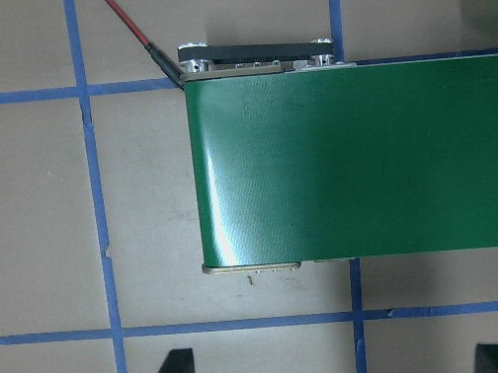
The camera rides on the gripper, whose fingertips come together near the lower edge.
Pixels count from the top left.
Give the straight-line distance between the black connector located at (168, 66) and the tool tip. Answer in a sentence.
From the fingertips, the distance to the black connector located at (168, 66) comes to 13.1 inches.

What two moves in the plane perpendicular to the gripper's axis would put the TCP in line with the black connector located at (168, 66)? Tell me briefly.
Move 5.1 inches to the left and 5.6 inches up.

